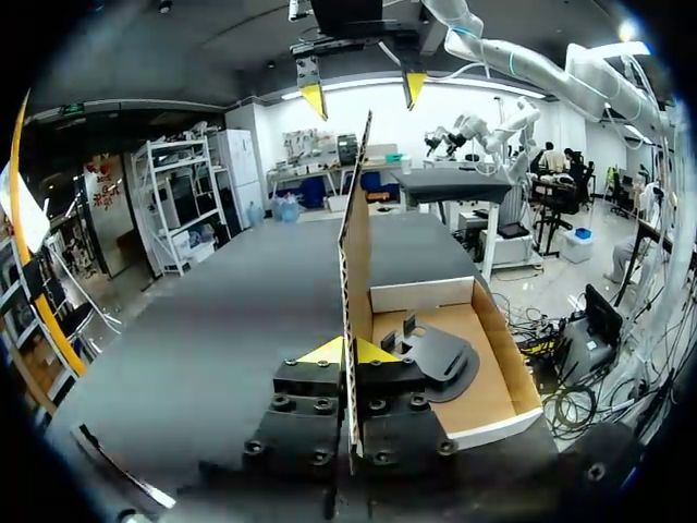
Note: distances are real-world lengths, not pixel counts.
- distance between pixel (x=452, y=268) and pixel (x=215, y=238): 3.56 m
- camera range to pixel (x=198, y=206): 2.91 m
- pixel (x=452, y=268) depth (from camera): 0.37 m
- depth at pixel (x=187, y=391): 0.18 m
- estimated 3D distance, pixel (x=509, y=199) to pixel (x=187, y=391): 2.17 m
- deeper object, pixel (x=509, y=199) vs pixel (x=282, y=211): pixel (x=282, y=211)
